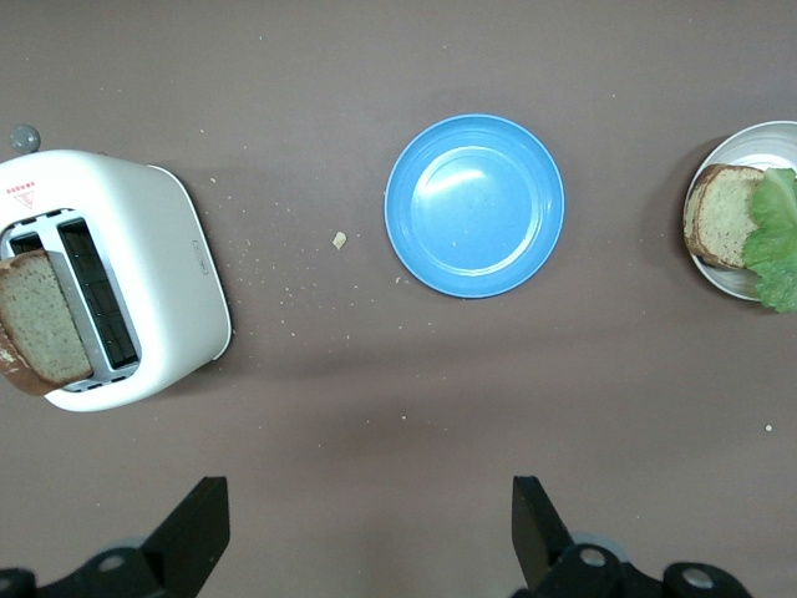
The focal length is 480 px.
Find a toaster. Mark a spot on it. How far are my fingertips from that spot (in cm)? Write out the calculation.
Where the fingertips would meet: pixel (372, 487), depth ≈ 16.4 cm
Toaster: pixel (115, 223), depth ≈ 39.6 cm
Forward = object depth − fingertip depth = 39.6 − 16.4 = 23.2 cm
Right of the fingertips ≈ -22.7 cm
Down from the fingertips ≈ -12.9 cm
Straight-line distance = √(forward² + right² + down²) = √(23.2² + (-22.7)² + (-12.9)²) = 34.9 cm
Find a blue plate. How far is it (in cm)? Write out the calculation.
Location: (475, 196)
Edge pixels: (474, 115), (474, 297)
Size in the image = 297 − 115 = 182 px
Real size ≈ 19.8 cm
Distance from the camera = focal length × real size ÷ size in the image = 480 × 19.8 ÷ 182 = 52.2 cm
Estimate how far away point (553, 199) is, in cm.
53.1
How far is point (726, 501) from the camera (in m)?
0.605
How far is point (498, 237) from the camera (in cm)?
54.7
